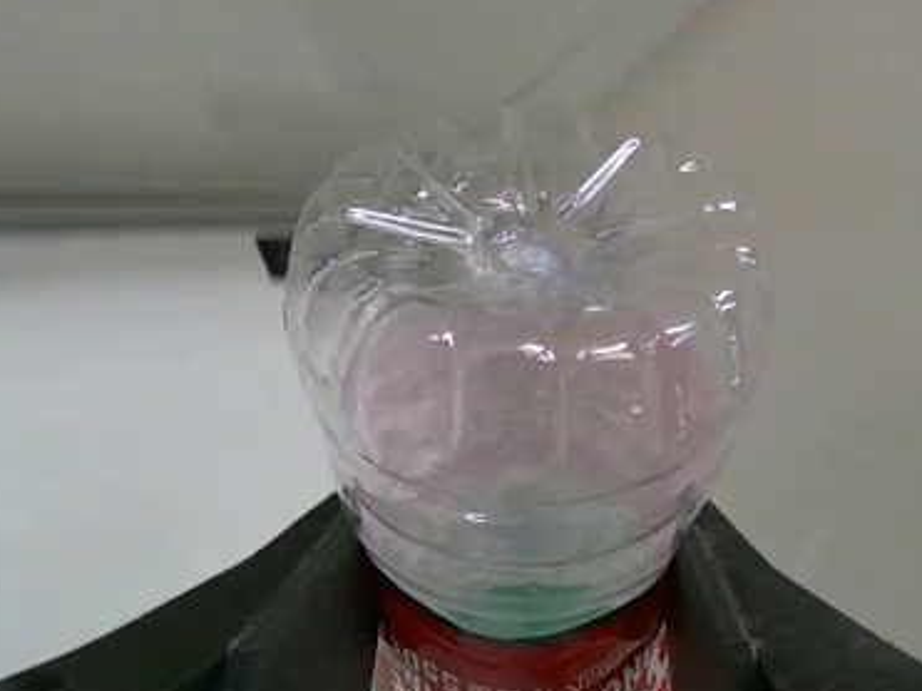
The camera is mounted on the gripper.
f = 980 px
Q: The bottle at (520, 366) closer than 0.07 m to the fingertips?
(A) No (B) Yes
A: (B) Yes
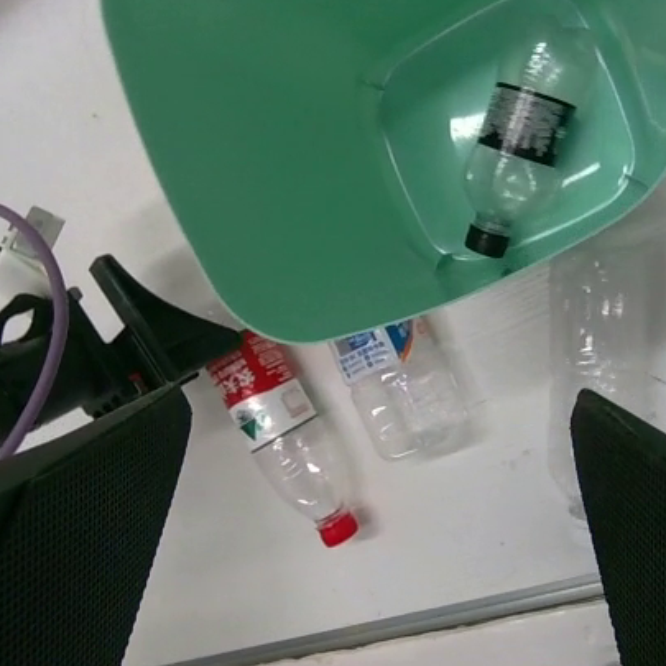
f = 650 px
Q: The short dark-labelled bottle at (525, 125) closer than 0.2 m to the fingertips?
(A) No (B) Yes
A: (A) No
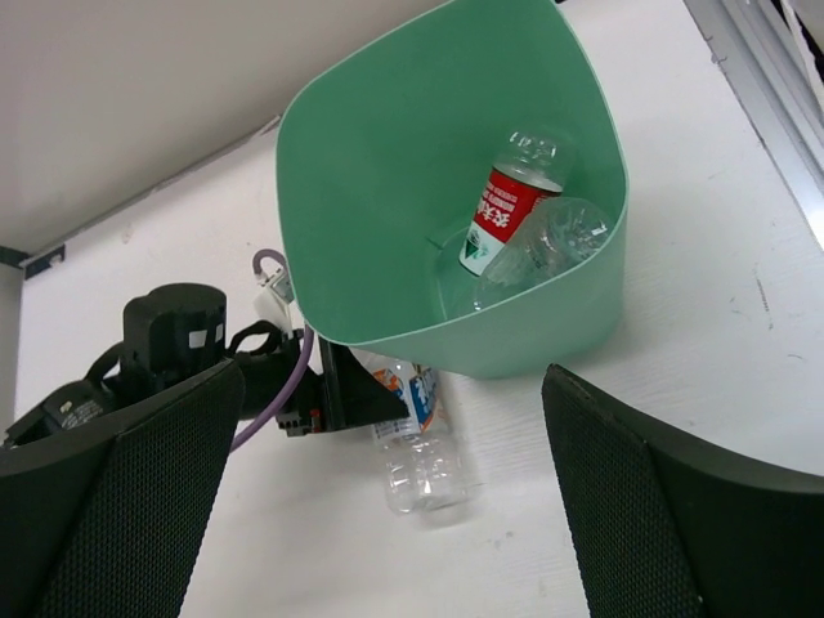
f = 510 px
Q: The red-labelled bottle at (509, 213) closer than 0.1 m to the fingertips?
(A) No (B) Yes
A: (A) No
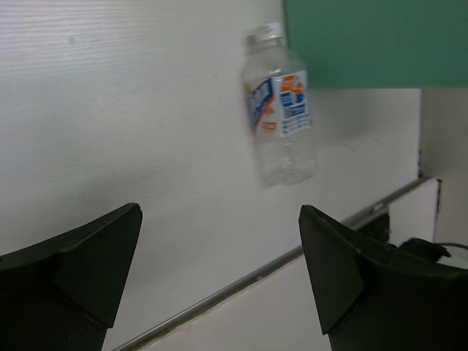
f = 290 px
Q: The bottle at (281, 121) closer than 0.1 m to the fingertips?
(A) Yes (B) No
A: (B) No
